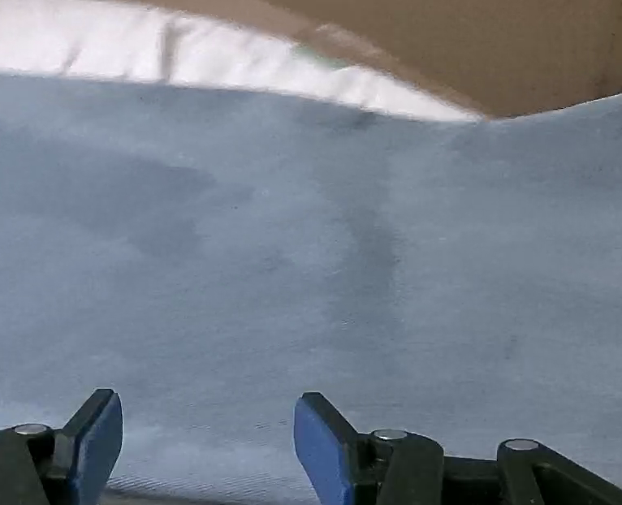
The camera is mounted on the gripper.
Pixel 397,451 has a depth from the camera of 0.087 meters.
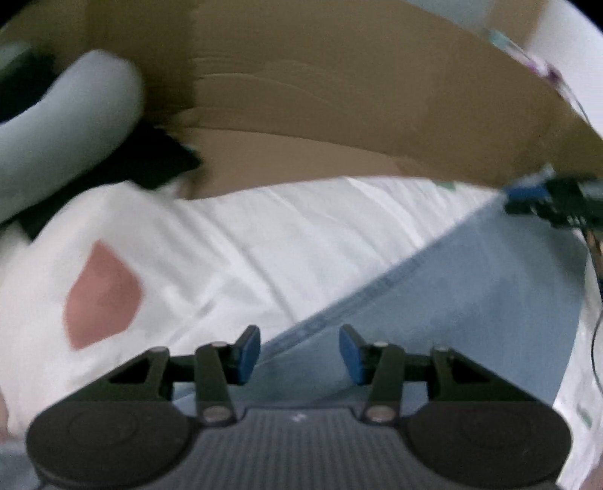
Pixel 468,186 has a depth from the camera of 0.340 meters.
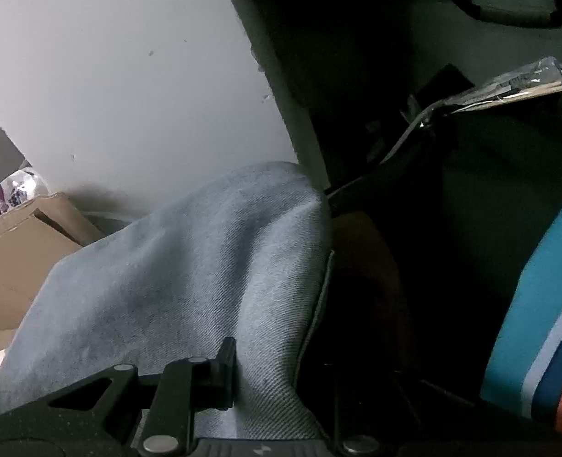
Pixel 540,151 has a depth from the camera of 0.206 meters.
